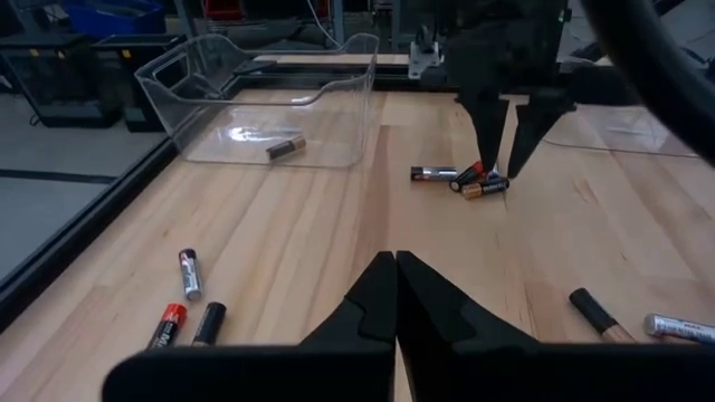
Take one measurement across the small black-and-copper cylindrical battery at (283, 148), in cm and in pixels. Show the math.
True span: about 4.7 cm
Opposite edges: (268, 154), (305, 140)
Span in pixels = sqrt((305 - 268)^2 + (154 - 140)^2) = 40 px
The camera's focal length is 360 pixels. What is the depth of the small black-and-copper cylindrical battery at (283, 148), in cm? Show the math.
Depth = focal length * true span / span in pixels = 360 * 4.7 / 40 = 42.3 cm
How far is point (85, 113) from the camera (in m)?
2.292
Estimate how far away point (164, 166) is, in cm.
42.7
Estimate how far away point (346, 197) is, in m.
0.374
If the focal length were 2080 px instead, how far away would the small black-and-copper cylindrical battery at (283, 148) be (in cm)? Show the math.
Depth = focal length * true span / span in pixels = 2080 * 4.7 / 40 = 244.4 cm
